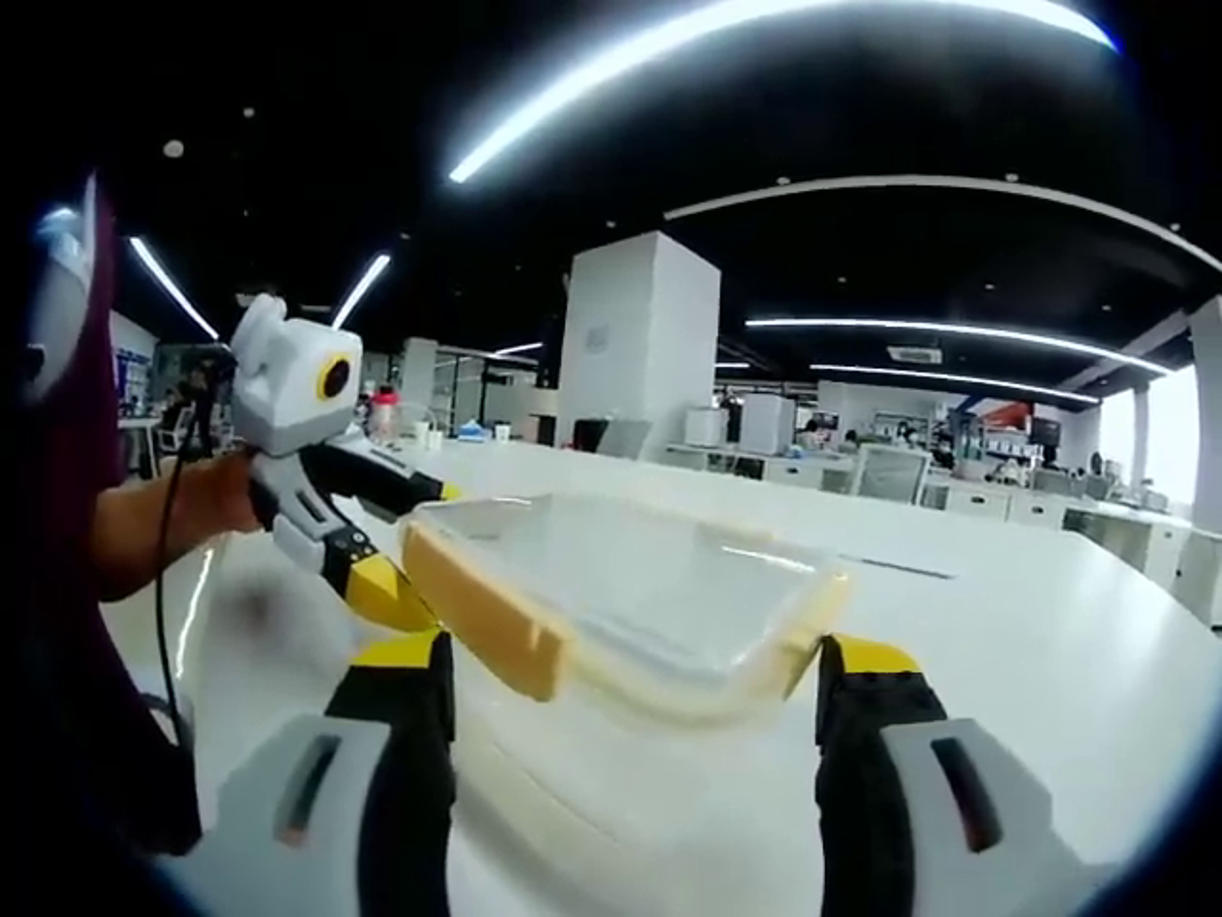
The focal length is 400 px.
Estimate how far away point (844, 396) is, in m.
5.143
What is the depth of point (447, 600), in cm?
13.3
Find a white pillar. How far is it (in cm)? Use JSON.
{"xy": [638, 354], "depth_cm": 321.9}
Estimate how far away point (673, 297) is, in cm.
330.2
